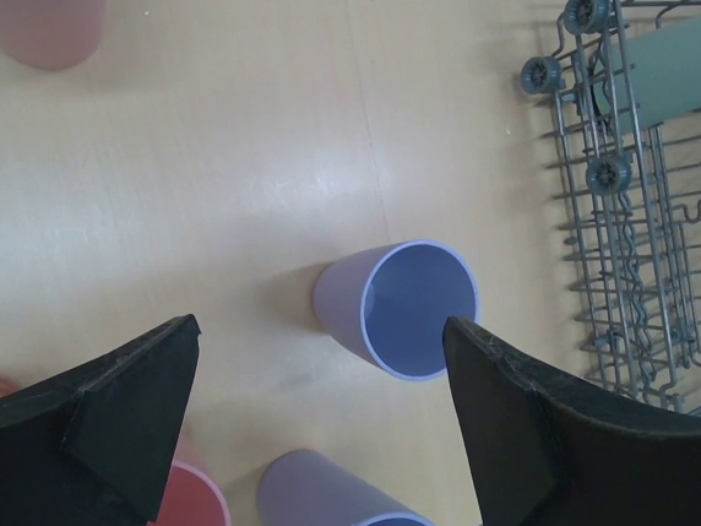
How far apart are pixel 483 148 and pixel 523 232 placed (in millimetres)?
84

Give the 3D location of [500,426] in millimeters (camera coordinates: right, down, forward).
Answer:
(32, 35, 102)

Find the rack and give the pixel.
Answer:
(644, 218)

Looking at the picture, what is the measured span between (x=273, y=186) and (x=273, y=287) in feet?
0.230

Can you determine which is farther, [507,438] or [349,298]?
[349,298]

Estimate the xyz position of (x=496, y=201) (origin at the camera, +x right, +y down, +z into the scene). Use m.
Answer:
(0.127, -0.053, 0.421)

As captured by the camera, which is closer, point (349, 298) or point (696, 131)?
point (349, 298)

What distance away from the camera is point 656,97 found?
42.2 cm

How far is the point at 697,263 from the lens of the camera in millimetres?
542

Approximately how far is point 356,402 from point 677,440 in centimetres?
32.5

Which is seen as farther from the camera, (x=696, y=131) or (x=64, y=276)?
(x=696, y=131)

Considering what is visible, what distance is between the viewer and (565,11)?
37.0 centimetres

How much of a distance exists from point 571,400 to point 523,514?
0.083 ft

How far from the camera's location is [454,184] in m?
0.401

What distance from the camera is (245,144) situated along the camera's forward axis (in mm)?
327

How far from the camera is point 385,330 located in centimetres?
33.8

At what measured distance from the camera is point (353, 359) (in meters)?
0.360

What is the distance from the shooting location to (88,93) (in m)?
0.286
